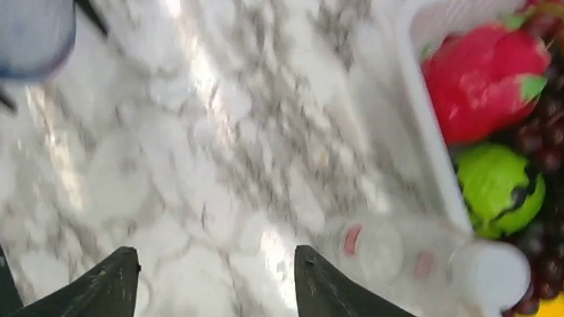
Q1. Which of left or right would make the claim 'the white cap at (489, 271) isn't on the gripper's ___' a lie, judging by the camera view?
A1. right

Q2. Judging by the camera image, is 'the gripper is not to the right of the white cap at (489, 271)' false or true?
A2. true

